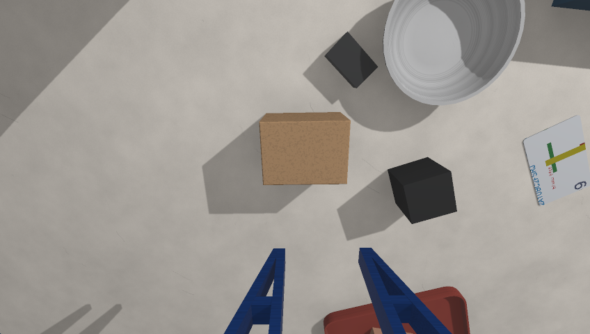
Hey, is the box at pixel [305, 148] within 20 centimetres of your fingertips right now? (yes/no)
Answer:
yes
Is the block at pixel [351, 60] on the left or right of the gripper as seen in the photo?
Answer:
right
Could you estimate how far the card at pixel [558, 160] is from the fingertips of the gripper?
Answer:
about 31.3 centimetres
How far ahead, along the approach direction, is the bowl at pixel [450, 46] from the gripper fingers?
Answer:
about 16.6 centimetres
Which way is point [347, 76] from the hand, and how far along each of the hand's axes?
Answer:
3.6 centimetres to the right, 6.6 centimetres up and 15.5 centimetres forward
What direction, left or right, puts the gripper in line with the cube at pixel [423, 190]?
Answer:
right
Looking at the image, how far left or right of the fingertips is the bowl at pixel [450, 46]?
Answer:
12.8 centimetres to the right
